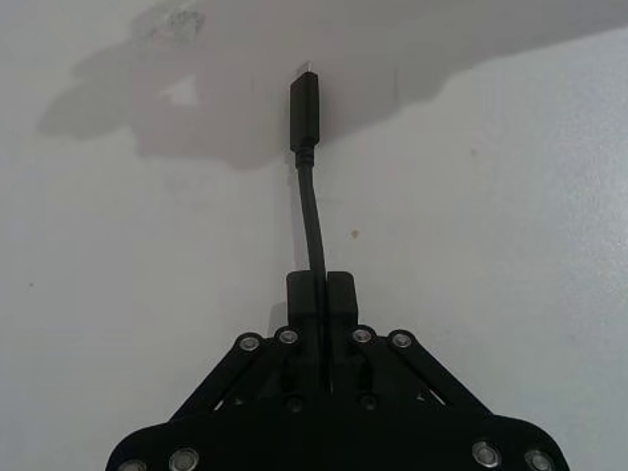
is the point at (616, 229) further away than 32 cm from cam No.
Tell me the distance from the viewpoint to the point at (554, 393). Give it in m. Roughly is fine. The camera is 0.16 m from the point at (554, 393).
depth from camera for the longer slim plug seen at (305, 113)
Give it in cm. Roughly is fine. It's about 18 cm away.
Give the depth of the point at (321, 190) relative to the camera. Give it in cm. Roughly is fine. 19 cm from the camera.
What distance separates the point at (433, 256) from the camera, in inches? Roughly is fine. Approximately 7 in.
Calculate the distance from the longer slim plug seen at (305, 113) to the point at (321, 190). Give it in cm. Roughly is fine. I'd say 3 cm.
